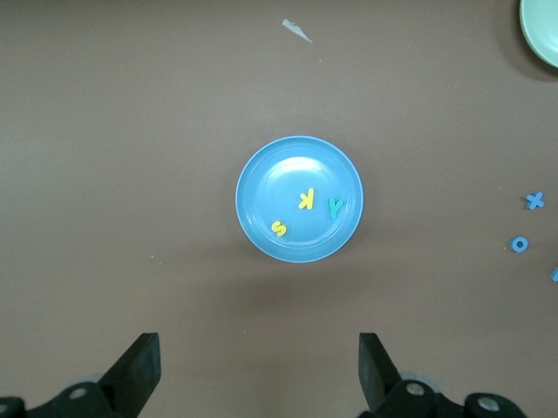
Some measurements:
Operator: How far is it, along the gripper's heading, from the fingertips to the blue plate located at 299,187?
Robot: about 15.0 in
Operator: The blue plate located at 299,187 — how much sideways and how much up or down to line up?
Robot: 1.5 in right, then 2.7 in up
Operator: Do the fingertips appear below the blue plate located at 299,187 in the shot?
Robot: yes
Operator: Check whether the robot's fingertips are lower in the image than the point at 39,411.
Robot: no
